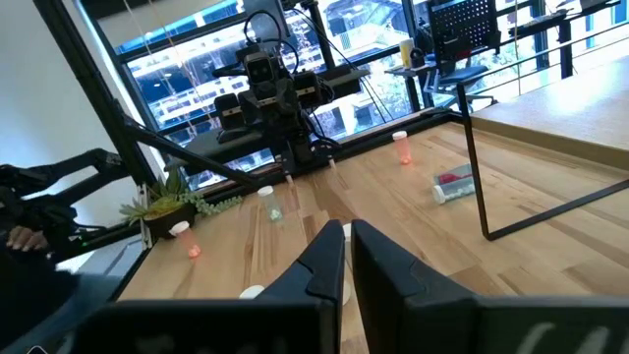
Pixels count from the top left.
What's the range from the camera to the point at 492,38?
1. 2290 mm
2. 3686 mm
1
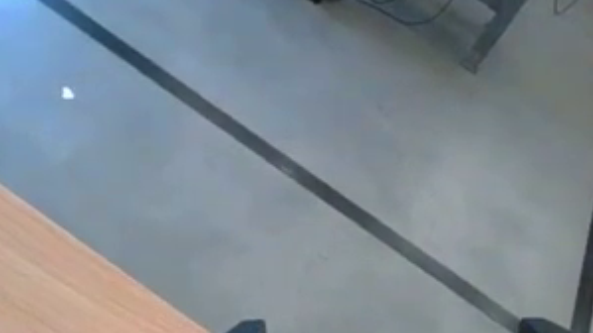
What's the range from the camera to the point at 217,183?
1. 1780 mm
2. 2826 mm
1
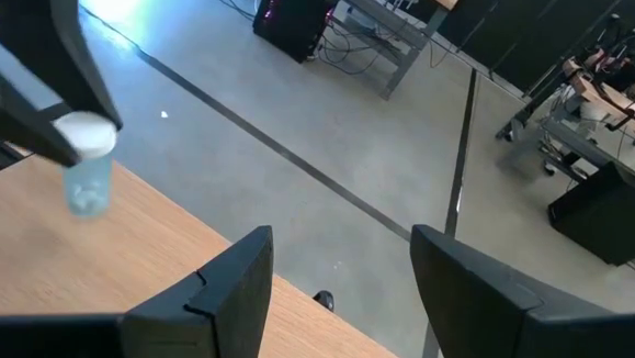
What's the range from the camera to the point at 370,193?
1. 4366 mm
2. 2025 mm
2
